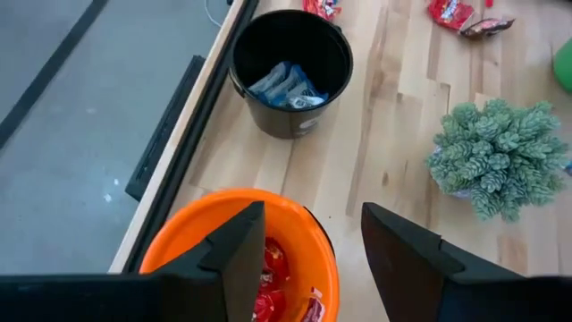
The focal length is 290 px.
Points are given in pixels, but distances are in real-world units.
Distance between the spot at [27, 194] and the spot at [237, 45] please
Say it as you would aloud. One hundred thirty-four centimetres
Distance between the spot at [46, 252] and the spot at [475, 195] please
Say it as you would aloud. One hundred forty-three centimetres
What depth does the camera see the spot at [27, 194] at? Say it as you would aloud. One hundred eighteen centimetres
Is the camera closer to the spot at [395, 246] than to the spot at [429, 224]? True or false? True
